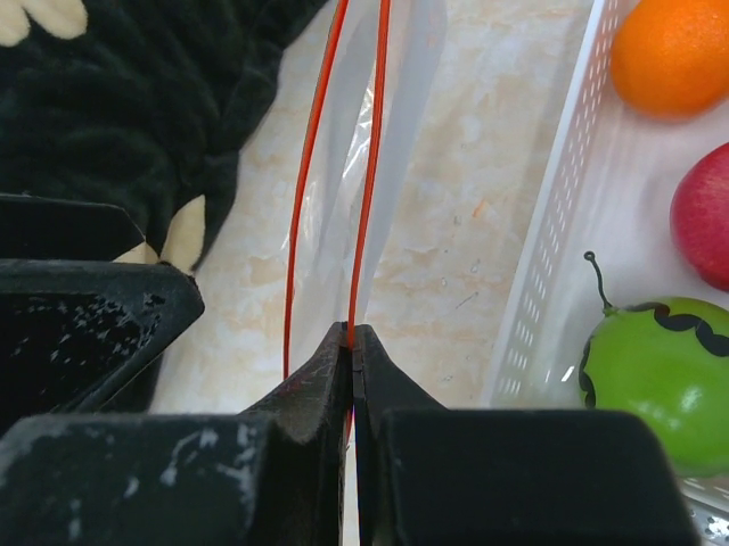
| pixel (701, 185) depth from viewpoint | 21.2 centimeters. |
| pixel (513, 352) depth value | 22.9 centimeters. |
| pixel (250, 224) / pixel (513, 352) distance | 28.1 centimeters. |
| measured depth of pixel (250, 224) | 42.2 centimeters. |
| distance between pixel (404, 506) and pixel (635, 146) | 32.9 centimeters. |
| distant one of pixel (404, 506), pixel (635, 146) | Pixel (635, 146). |
